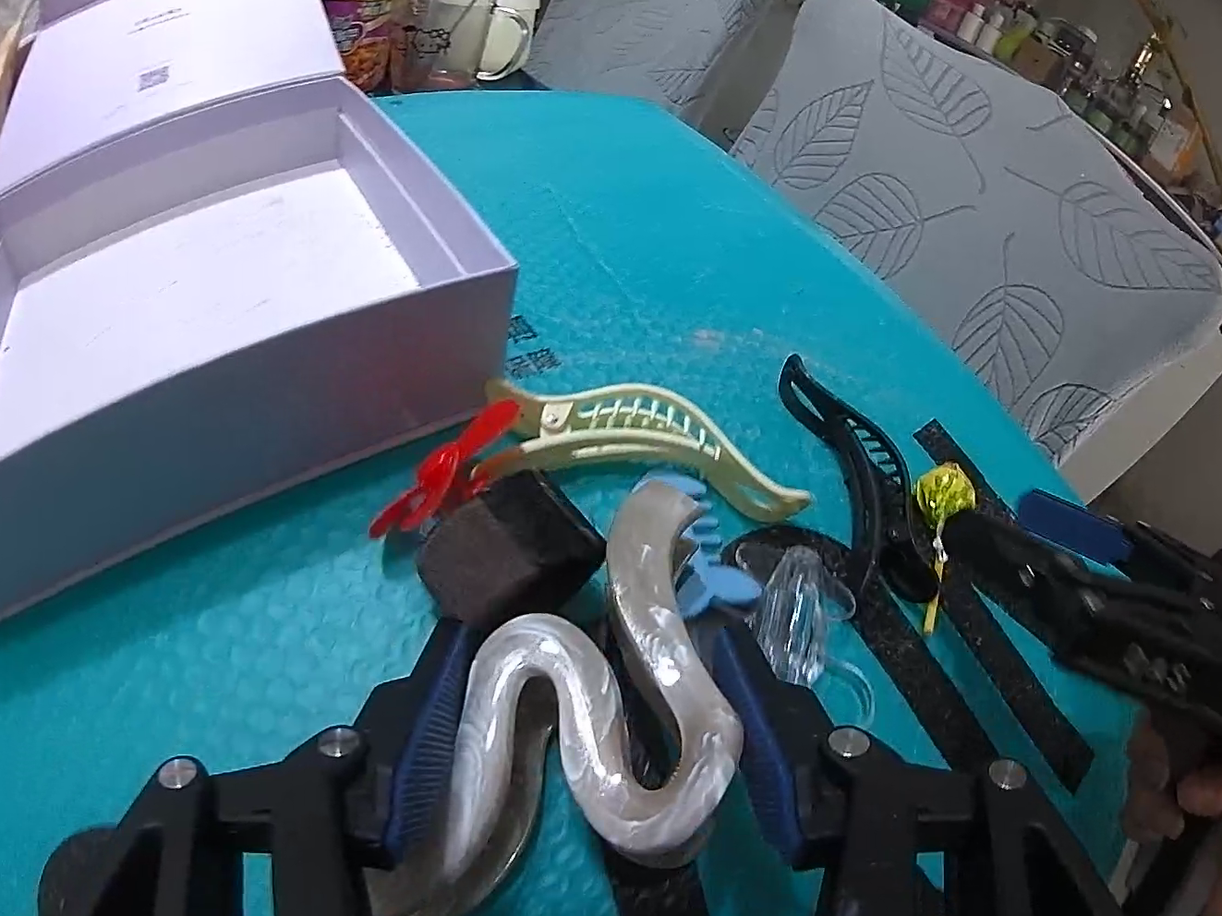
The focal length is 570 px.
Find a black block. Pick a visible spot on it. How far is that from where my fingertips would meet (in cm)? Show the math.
Where the fingertips would meet: pixel (584, 632), depth ≈ 13.1 cm
Black block: pixel (507, 553), depth ≈ 12.8 cm
Ahead = object depth − fingertip depth = 12.8 − 13.1 = -0.3 cm
Right of the fingertips ≈ -1.8 cm
Down from the fingertips ≈ -1.9 cm
Distance = √(ahead² + right² + down²) = √((-0.3)² + (-1.8)² + (-1.9)²) = 2.6 cm
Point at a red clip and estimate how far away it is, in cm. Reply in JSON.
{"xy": [442, 479], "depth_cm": 14.1}
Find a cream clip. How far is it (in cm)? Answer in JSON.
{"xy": [646, 433], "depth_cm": 17.7}
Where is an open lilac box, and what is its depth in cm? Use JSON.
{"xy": [239, 451], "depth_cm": 13.7}
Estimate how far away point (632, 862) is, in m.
0.120
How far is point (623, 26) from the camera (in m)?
0.591
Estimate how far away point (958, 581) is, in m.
0.193
